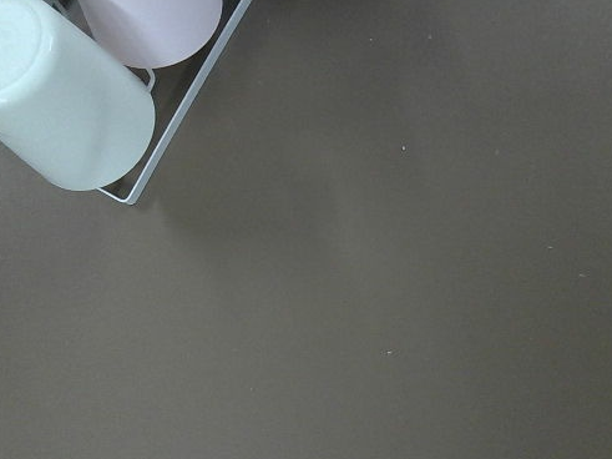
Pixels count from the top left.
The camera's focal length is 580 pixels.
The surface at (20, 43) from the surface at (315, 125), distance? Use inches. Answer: around 7.9 inches
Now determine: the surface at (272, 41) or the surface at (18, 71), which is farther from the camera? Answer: the surface at (272, 41)
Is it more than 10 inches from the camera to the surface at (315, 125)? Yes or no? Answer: yes
